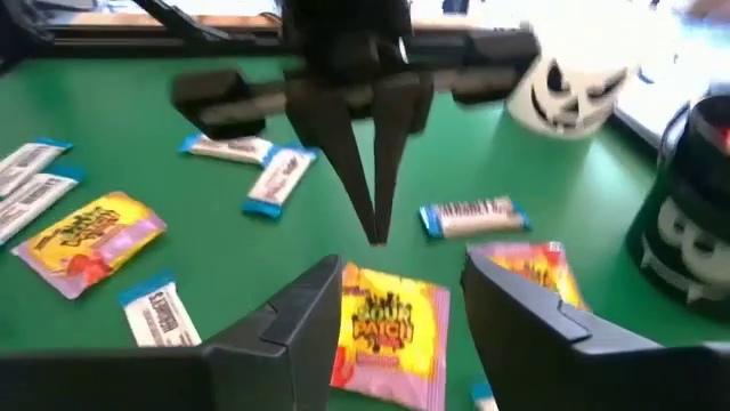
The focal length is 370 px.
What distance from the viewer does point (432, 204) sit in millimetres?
326

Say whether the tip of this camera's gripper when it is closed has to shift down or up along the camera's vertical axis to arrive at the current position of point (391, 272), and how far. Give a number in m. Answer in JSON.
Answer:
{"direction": "down", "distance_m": 0.030}

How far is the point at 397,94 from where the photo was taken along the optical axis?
17.4cm

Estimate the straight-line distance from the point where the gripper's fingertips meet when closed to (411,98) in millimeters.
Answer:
96

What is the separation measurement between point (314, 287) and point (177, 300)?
0.197 metres

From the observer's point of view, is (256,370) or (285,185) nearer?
(256,370)

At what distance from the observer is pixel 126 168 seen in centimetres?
33.6

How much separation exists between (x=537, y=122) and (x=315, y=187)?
265 mm

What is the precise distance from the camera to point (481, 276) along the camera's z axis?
88mm

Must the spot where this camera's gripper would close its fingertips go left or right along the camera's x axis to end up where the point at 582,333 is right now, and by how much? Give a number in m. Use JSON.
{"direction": "right", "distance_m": 0.025}

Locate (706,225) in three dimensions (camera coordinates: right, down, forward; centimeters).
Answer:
(20.5, 1.2, 22.3)

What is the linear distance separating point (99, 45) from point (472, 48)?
1.794ft

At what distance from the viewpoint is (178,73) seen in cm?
47.9

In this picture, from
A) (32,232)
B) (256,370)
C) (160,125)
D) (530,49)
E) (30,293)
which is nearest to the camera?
(256,370)

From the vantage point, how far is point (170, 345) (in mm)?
214

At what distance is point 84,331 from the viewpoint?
0.225m

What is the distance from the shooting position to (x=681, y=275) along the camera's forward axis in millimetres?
253

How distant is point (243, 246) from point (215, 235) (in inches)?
1.02

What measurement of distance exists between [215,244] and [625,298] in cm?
30.6

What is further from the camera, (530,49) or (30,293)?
(30,293)

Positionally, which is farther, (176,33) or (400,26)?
(176,33)

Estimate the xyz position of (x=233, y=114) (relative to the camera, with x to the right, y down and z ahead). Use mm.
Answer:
(-72, -48, 193)

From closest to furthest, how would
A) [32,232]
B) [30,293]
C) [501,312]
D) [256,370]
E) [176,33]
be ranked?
[256,370] → [501,312] → [30,293] → [32,232] → [176,33]

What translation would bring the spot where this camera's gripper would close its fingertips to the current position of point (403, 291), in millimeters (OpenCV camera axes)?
(11, 39, 141)

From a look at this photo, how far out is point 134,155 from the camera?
13.79 inches

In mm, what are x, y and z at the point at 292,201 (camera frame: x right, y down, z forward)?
(-68, -4, 318)

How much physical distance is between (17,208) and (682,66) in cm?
369.1
